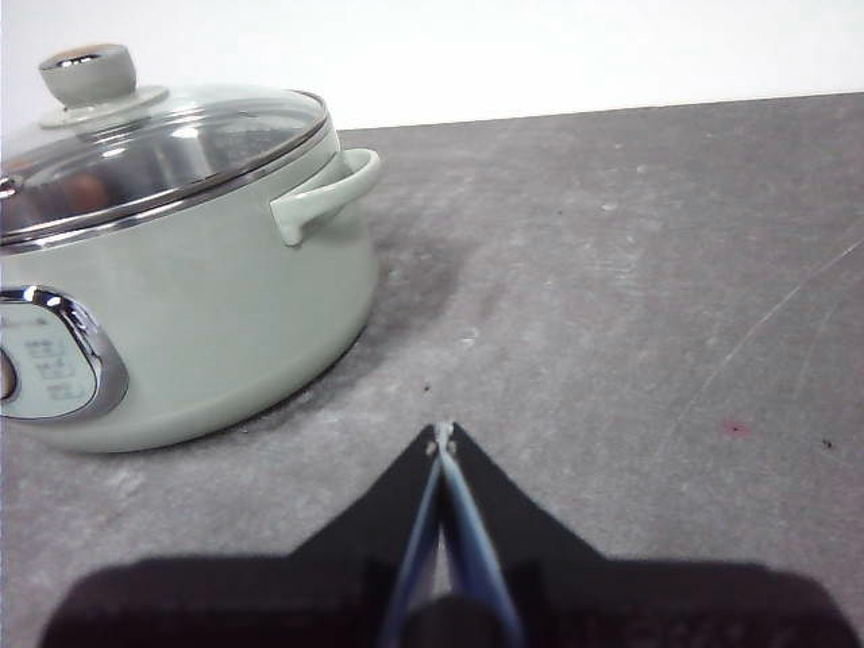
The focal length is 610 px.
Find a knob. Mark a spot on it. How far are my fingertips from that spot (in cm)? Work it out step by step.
Where the fingertips would meet: at (442, 439), depth ≈ 13.4 cm
Knob: at (88, 74), depth ≈ 31.3 cm
Ahead = object depth - fingertip depth = 31.3 - 13.4 = 17.9 cm
Right of the fingertips ≈ -18.2 cm
Down from the fingertips ≈ -15.3 cm
Total distance = √(ahead² + right² + down²) = √(17.9² + (-18.2)² + (-15.3)²) = 29.8 cm
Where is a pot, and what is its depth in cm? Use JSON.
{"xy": [191, 269], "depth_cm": 27.9}
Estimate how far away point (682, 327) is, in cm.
35.6
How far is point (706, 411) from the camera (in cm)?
29.8
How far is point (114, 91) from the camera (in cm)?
32.4
